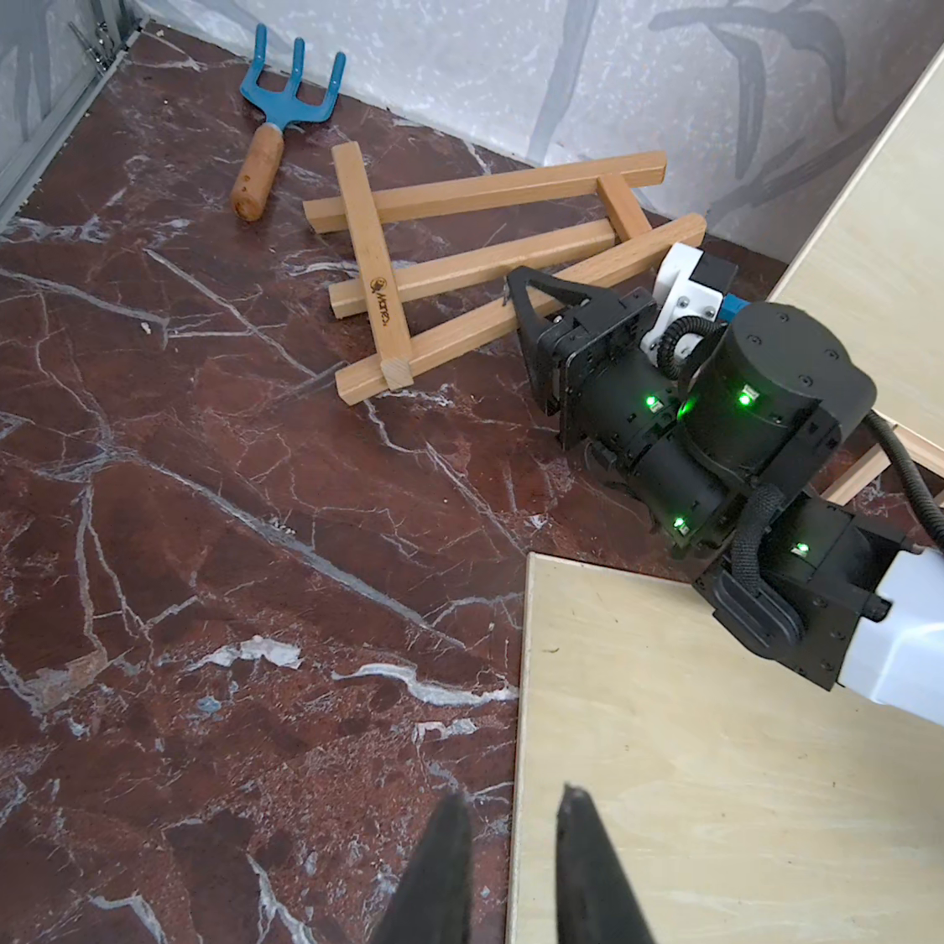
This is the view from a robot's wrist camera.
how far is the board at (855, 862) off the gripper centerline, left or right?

Right 215 millimetres

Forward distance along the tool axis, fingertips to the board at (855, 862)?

158 millimetres

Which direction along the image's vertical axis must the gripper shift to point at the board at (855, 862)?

Down

